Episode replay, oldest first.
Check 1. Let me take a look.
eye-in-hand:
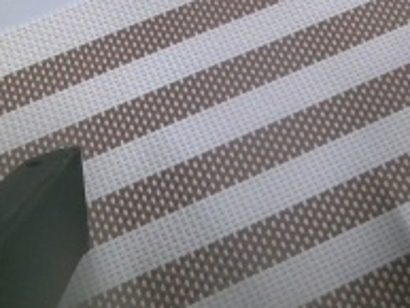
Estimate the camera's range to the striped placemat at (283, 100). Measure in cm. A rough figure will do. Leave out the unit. 13
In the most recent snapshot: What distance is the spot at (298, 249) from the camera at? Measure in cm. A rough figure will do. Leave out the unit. 12
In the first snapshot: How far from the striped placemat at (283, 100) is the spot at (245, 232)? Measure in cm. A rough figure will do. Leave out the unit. 4
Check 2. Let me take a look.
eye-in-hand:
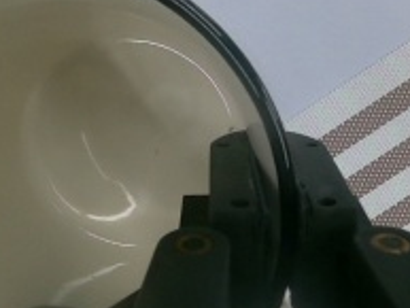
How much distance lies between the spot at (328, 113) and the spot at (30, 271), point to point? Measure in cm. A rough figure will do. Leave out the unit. 14
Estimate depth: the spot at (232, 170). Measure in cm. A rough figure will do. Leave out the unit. 9
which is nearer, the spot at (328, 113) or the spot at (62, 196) spot at (62, 196)
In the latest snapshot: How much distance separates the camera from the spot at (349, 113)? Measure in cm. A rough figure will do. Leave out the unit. 21
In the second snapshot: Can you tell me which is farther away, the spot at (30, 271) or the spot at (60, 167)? spot at (60, 167)
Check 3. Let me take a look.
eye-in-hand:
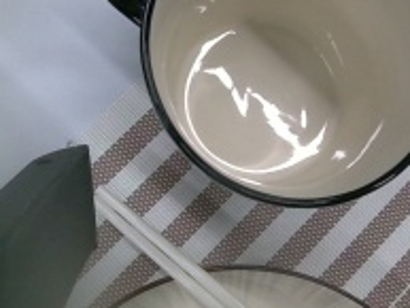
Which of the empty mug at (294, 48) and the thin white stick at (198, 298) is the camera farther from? empty mug
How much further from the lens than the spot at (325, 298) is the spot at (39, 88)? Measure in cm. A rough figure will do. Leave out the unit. 3
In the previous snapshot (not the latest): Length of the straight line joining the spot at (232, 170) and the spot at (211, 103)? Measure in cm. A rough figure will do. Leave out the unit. 8
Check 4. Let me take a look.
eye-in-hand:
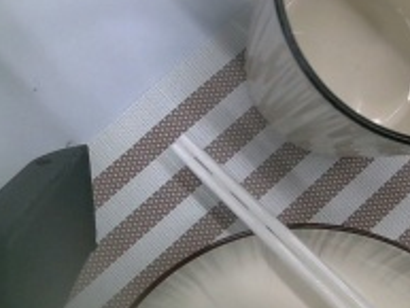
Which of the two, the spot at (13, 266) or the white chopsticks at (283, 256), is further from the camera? white chopsticks at (283, 256)
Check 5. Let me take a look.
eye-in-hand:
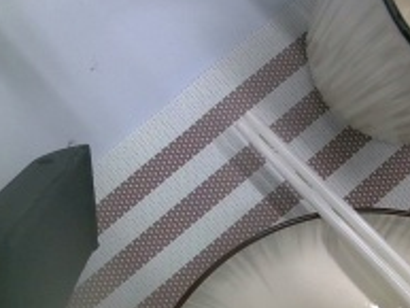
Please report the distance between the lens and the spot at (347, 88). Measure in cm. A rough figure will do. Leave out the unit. 17
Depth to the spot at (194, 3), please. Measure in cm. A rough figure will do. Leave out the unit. 21
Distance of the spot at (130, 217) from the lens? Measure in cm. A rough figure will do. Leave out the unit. 21
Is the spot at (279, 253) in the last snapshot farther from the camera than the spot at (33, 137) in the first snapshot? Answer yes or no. Yes
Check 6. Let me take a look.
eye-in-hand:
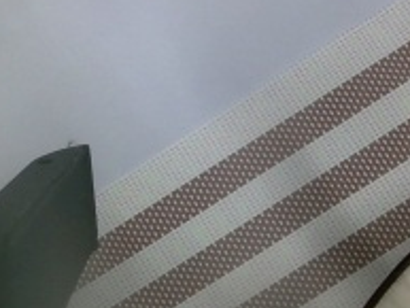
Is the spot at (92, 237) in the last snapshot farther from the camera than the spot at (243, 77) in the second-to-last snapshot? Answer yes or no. No
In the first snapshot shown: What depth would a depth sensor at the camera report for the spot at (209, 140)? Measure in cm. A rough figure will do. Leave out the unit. 13
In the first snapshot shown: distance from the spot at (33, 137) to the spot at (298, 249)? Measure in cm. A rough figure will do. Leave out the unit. 8
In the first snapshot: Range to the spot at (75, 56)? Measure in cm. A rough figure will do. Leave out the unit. 14
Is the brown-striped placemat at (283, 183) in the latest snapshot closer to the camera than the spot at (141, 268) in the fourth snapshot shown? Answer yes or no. Yes
